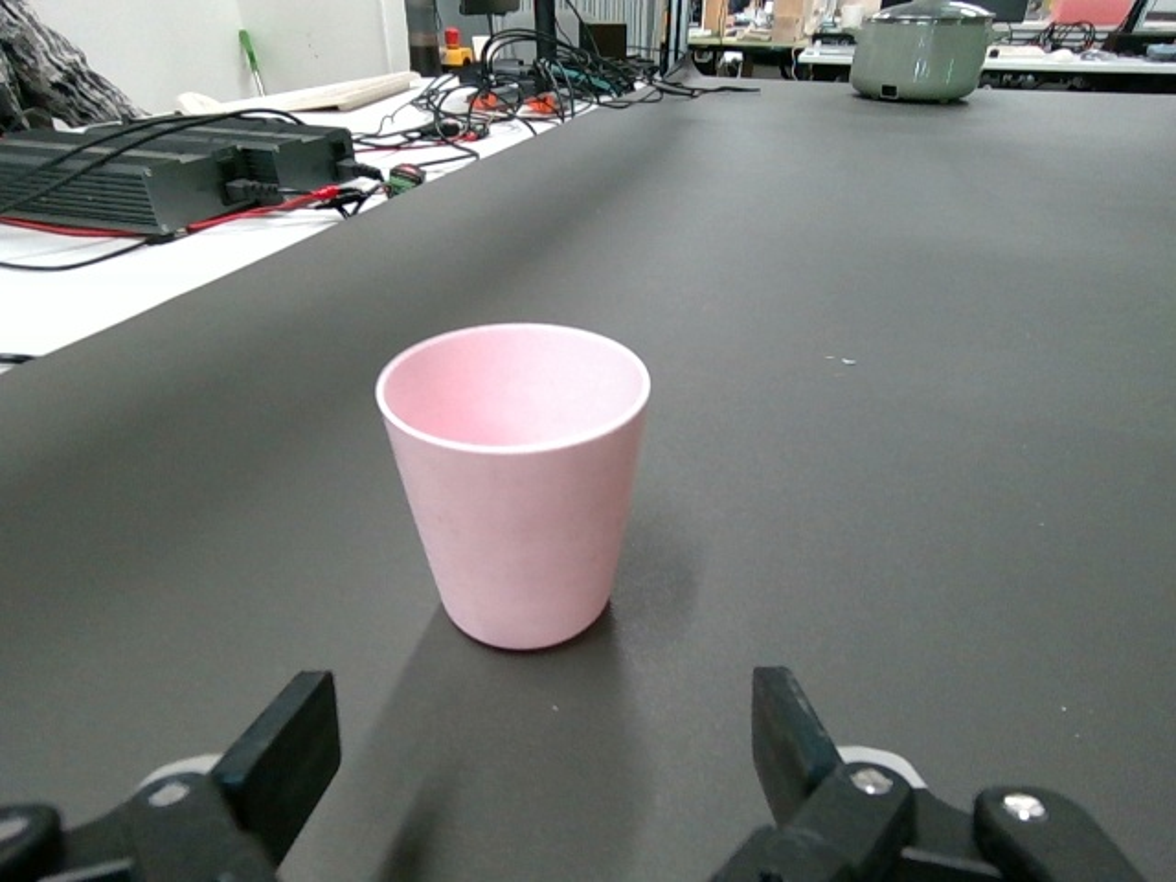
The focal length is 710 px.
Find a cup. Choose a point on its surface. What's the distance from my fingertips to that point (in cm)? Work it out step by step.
Where the fingertips would meet: at (549, 718), depth ≈ 16.4 cm
Cup: at (517, 421), depth ≈ 23.8 cm
Forward = object depth - fingertip depth = 23.8 - 16.4 = 7.4 cm
Right of the fingertips ≈ -1.5 cm
Down from the fingertips ≈ -7.1 cm
Total distance = √(forward² + right² + down²) = √(7.4² + (-1.5)² + (-7.1)²) = 10.4 cm
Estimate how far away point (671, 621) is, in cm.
23.3
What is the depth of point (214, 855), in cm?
8.5
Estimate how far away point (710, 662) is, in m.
0.219
